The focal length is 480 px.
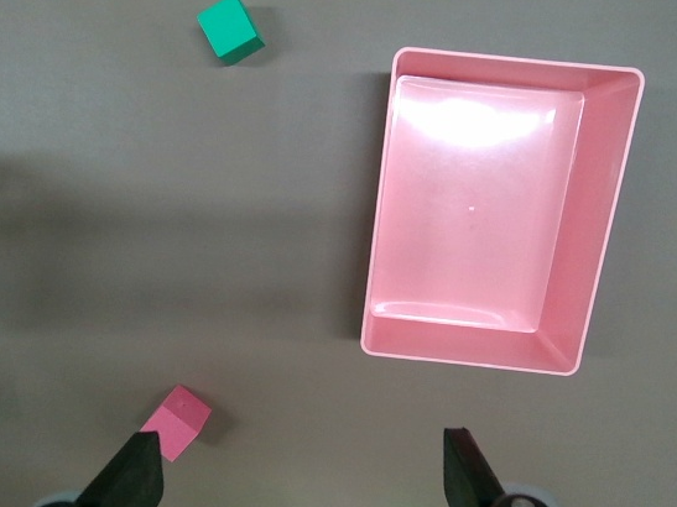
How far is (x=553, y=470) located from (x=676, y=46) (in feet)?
1.830

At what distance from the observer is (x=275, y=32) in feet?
1.828

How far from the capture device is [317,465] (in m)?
0.684

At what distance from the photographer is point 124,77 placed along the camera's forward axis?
1.891 feet

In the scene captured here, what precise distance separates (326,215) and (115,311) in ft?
1.041

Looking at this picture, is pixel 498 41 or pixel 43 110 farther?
pixel 43 110

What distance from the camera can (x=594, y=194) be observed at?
0.522 metres

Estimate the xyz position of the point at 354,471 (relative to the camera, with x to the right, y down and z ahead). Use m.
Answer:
(0.023, 0.315, 0.683)

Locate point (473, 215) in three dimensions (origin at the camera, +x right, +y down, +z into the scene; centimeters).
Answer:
(16.6, -4.6, 59.3)

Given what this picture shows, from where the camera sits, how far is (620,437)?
64.9 centimetres

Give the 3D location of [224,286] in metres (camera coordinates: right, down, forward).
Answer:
(-0.150, 0.043, 0.631)

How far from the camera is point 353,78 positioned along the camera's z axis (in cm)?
56.4

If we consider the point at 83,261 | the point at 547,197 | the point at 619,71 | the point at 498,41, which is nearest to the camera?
the point at 619,71

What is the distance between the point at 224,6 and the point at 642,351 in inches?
25.92

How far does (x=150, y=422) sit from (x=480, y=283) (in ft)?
1.515

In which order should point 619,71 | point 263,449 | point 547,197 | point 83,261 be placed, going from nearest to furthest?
point 619,71 → point 547,197 → point 83,261 → point 263,449

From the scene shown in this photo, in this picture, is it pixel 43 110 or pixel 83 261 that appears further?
pixel 83 261

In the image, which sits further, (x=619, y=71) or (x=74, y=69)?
(x=74, y=69)

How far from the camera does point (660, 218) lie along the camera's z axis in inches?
22.87

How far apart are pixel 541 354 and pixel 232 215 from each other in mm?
416

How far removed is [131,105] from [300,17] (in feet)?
0.753

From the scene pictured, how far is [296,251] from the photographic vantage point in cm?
61.5

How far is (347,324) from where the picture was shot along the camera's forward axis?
0.633 meters
